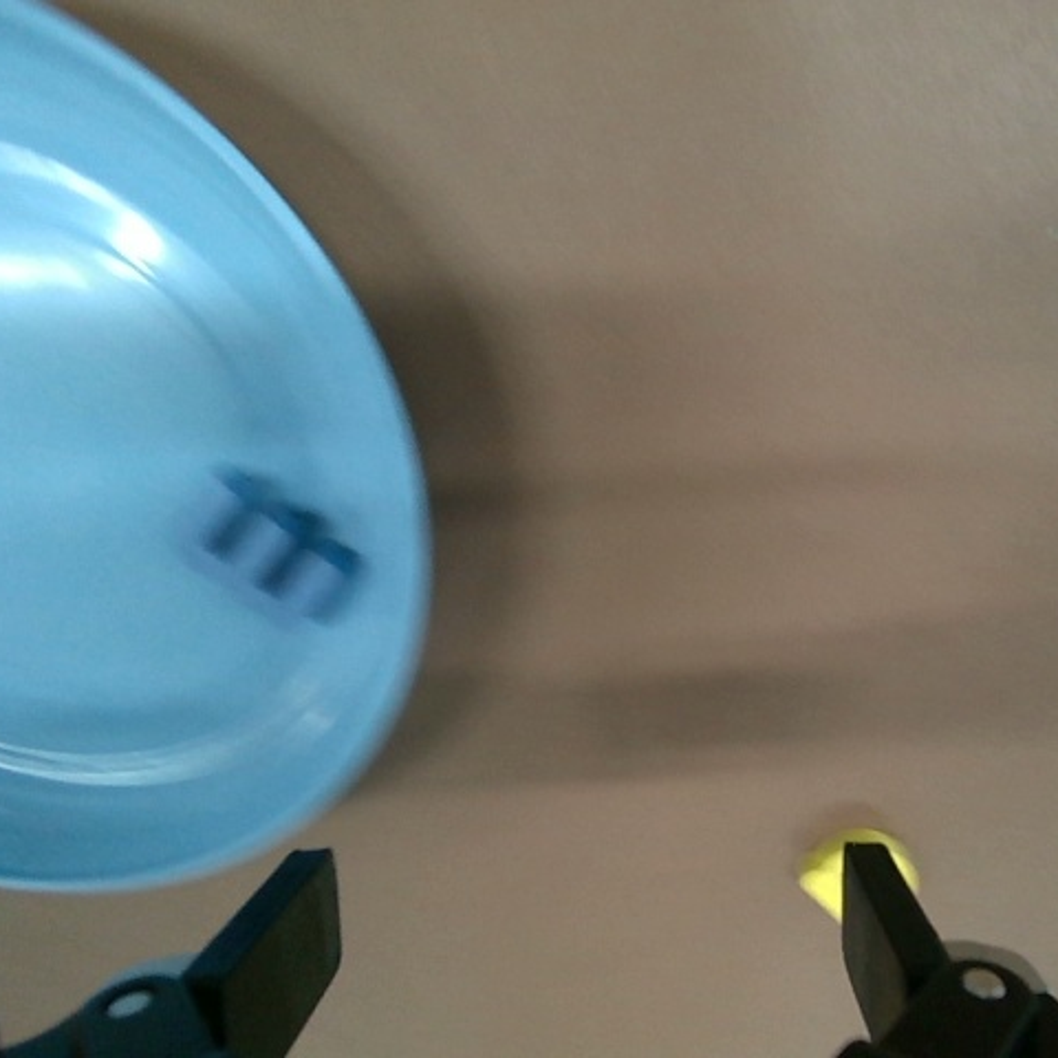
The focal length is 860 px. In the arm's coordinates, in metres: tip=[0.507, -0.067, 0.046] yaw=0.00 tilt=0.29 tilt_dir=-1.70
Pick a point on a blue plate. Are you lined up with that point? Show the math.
Blue plate: at (184, 508)
Where the gripper would land: (615, 702)
Offset right in the picture ≈ -0.097 m
Offset up in the picture ≈ 0.054 m
Picture right, in the arm's axes = (cos(yaw), sin(yaw)) = (cos(0.00), sin(0.00)) = (1.000, 0.000)
Picture up, in the arm's axes = (-sin(yaw), cos(yaw)) = (0.000, 1.000)
Move = offset right × picture right + offset up × picture up = -0.097 × (1.000, 0.000) + 0.054 × (0.000, 1.000) = (-0.097, 0.054) m
Goal = tip + move = (0.507, -0.067) + (-0.097, 0.054) = (0.410, -0.013) m
Length of the move = √((-0.097)² + 0.054²) = 0.111 m
Lined up (within 0.02 m)? 0.111 ≥ 0.02, so no
